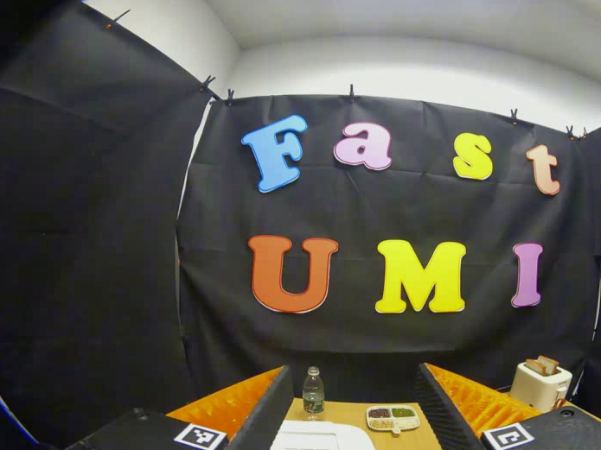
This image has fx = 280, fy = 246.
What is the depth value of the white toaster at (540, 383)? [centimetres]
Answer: 40.3 cm
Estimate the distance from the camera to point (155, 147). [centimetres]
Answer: 88.8 cm
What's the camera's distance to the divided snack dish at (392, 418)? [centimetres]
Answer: 56.3 cm
